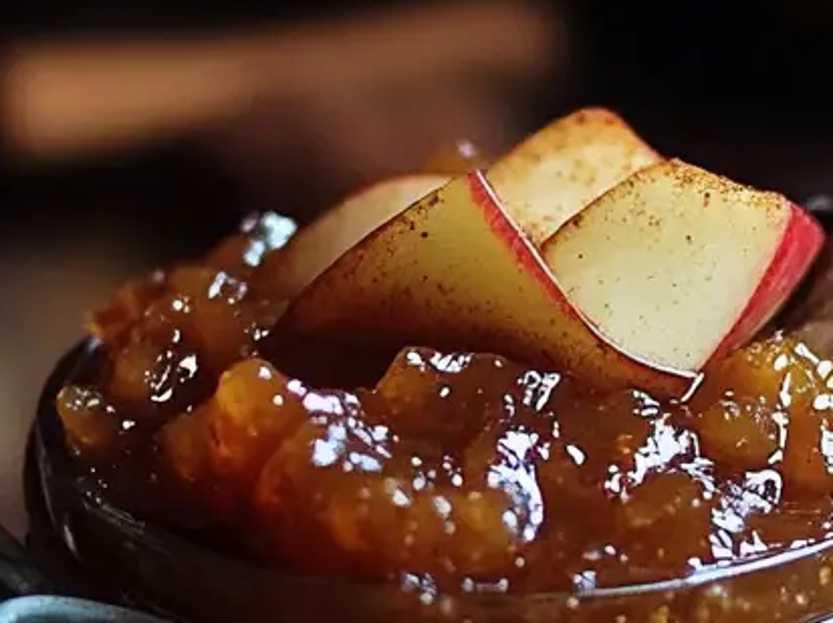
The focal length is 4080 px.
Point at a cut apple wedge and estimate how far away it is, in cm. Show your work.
Location: (464, 293)
Edges: (337, 261), (692, 376)
Apparent span = √((692 − 337)² + (376 − 261)²) = 373 px
Physical span ≈ 3.4 cm
Distance = focal length × physical span ÷ apparent span = 4080 × 3.4 ÷ 373 = 37.2 cm
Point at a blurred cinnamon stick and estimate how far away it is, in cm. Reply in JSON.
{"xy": [259, 71], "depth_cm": 61.1}
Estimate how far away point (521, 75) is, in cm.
62.7
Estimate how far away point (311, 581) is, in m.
0.357
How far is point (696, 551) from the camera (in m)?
0.359
